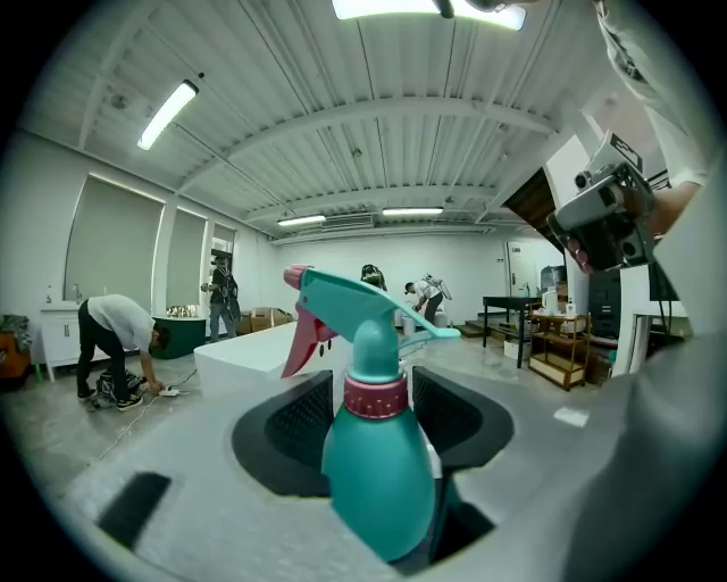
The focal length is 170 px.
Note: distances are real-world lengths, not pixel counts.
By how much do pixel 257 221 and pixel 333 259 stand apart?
2.253 m

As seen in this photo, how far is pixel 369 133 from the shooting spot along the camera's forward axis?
5.610 ft

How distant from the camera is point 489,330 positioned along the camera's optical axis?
3.100 m

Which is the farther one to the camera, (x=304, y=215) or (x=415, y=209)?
(x=304, y=215)

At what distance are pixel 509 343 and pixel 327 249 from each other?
4524 mm

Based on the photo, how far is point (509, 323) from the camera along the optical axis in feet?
7.577

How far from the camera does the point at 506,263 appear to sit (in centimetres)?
398.2

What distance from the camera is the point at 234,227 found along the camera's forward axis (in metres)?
3.428

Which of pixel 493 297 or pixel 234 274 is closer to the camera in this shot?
pixel 493 297

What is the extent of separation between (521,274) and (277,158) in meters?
6.193

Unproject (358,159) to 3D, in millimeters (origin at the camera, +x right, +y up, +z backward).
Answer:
(-129, 1931, -2190)

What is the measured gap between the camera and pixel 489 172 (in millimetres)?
2176

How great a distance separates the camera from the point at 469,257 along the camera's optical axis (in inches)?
163.27

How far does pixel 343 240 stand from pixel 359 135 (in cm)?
294.9

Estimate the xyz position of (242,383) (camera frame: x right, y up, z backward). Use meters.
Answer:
(-0.664, -0.503, -0.729)

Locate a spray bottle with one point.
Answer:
(378, 477)

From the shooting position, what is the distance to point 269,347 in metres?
1.095

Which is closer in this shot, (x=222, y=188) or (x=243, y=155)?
(x=243, y=155)
